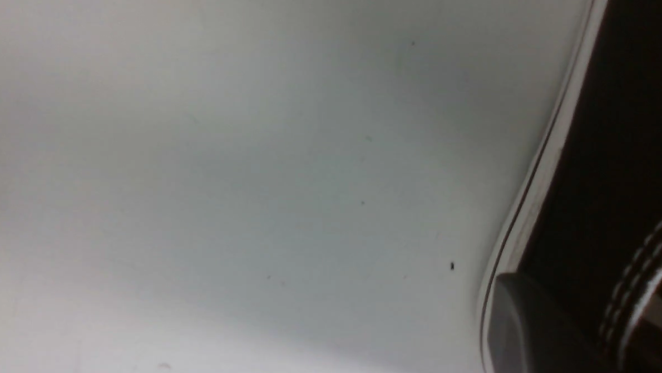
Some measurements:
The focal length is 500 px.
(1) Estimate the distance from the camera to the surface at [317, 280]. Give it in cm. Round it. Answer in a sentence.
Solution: The depth is 16 centimeters.
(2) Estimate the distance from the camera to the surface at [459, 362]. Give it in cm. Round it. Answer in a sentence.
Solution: The depth is 17 centimeters.
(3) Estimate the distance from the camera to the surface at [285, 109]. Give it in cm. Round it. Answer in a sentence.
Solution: The depth is 15 centimeters.
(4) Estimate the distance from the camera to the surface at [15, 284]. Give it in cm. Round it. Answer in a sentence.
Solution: The depth is 17 centimeters.
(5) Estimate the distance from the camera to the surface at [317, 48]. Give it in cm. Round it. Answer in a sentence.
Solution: The depth is 15 centimeters.
